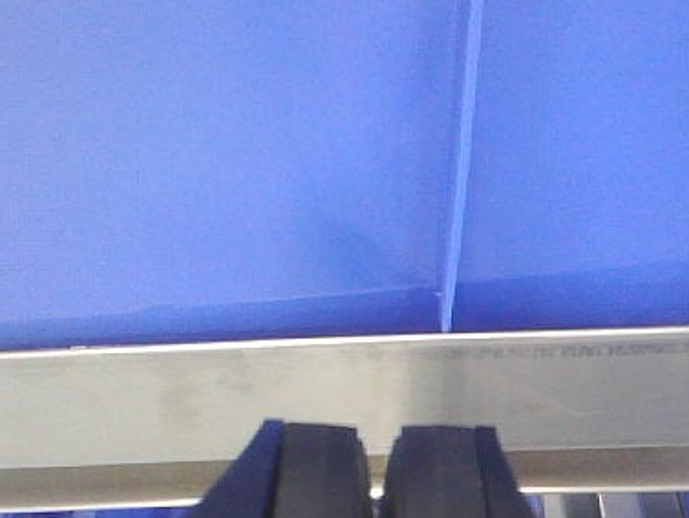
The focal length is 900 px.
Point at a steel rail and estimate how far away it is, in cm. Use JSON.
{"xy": [666, 399], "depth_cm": 30.7}
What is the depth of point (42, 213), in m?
0.244
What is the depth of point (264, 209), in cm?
24.9
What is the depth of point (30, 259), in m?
0.258
